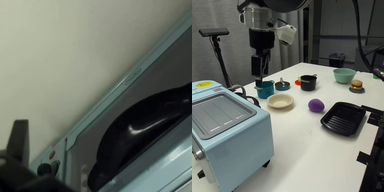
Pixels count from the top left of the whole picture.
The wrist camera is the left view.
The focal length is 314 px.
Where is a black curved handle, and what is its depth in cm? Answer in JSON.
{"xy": [152, 122], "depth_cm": 23.6}
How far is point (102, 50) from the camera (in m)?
0.409
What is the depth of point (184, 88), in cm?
22.8
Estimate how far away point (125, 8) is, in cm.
38.2
